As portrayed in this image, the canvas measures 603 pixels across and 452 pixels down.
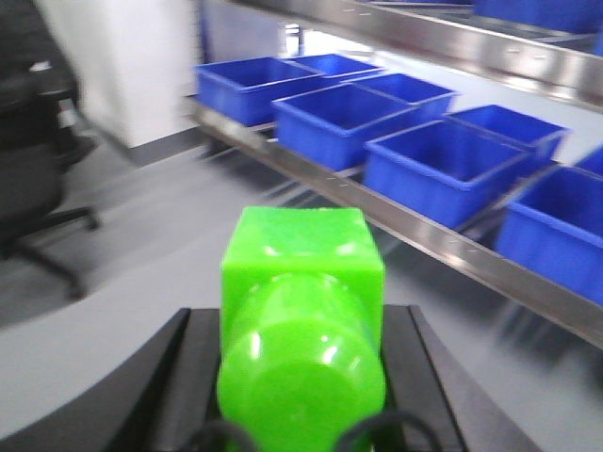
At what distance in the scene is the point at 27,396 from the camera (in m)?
1.341

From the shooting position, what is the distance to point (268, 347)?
0.084 m

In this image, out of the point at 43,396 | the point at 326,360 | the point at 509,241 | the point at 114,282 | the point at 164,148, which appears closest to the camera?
the point at 326,360

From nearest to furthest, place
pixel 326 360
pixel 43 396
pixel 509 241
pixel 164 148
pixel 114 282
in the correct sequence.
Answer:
pixel 326 360, pixel 509 241, pixel 43 396, pixel 114 282, pixel 164 148

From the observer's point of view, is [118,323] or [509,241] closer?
[509,241]

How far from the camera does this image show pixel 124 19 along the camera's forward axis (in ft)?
6.017

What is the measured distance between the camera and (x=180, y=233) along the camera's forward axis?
1.944 metres

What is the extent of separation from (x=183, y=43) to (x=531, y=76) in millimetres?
1547

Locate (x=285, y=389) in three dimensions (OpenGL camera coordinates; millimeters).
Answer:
(0, -33, -83)

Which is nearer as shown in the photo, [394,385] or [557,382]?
[394,385]

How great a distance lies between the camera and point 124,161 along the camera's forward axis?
235.1 cm

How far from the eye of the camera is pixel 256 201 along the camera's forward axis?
82.43 inches

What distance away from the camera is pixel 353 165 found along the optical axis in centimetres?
142.5

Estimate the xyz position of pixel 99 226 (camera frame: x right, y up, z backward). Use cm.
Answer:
(-78.4, -8.9, -194.6)

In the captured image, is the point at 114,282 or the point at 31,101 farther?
the point at 114,282

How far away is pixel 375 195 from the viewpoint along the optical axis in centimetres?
128.8

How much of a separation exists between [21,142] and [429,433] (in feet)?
5.609

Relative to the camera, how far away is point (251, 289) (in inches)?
3.85

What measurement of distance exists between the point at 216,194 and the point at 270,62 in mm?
652

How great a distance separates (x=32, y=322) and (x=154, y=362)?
172.2 centimetres

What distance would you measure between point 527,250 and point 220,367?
3.631 feet

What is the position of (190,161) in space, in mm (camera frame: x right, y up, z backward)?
(-507, 227, -2422)

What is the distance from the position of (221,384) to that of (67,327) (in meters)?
1.666
